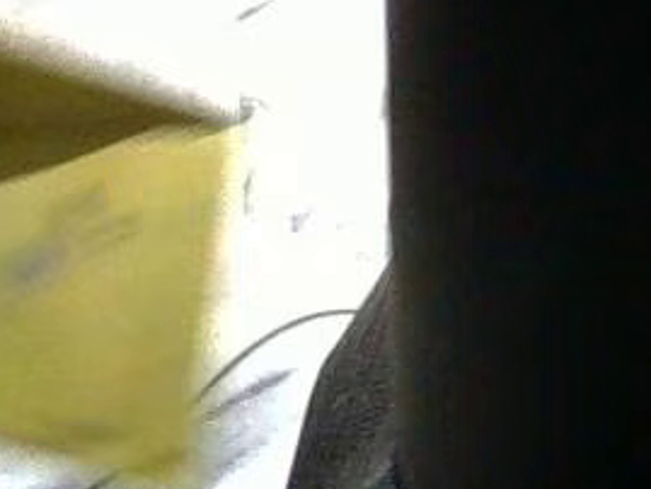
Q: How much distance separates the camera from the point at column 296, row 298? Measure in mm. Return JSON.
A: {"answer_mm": 1102}
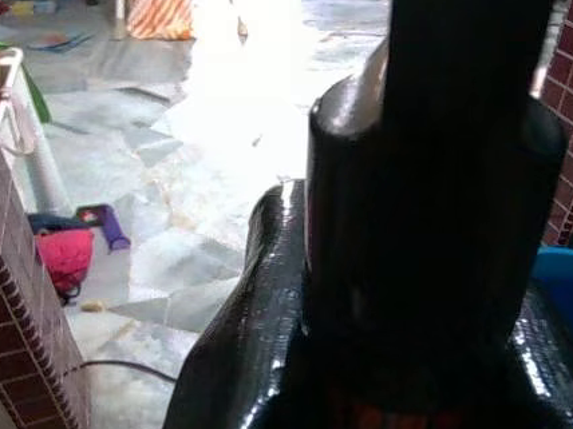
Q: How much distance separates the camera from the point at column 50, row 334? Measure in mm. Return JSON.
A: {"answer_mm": 780}
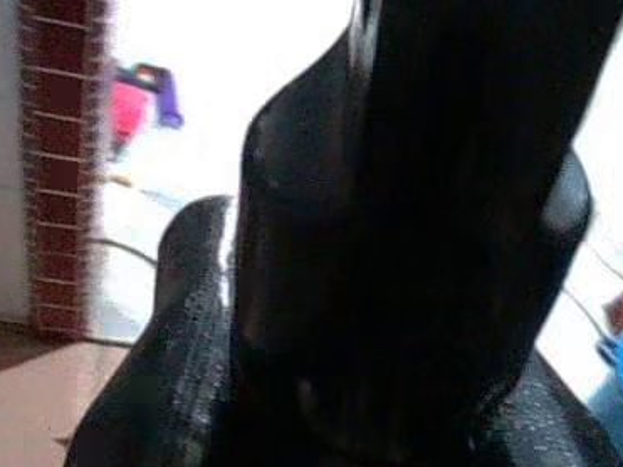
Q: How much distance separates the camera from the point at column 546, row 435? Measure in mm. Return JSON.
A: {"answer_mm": 63}
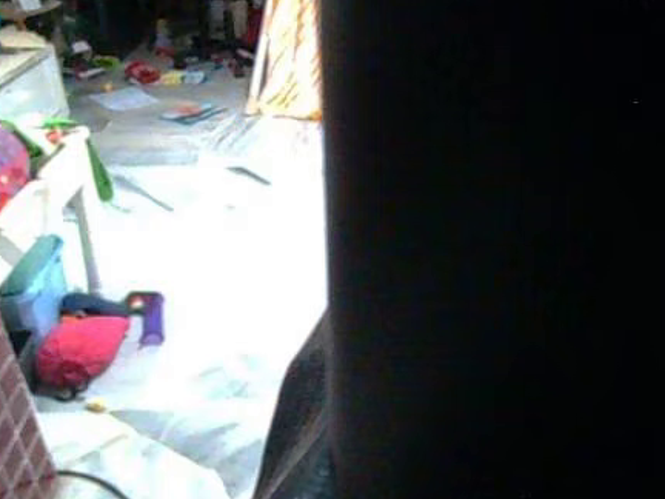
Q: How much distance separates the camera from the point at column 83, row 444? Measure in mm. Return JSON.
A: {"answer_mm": 1136}
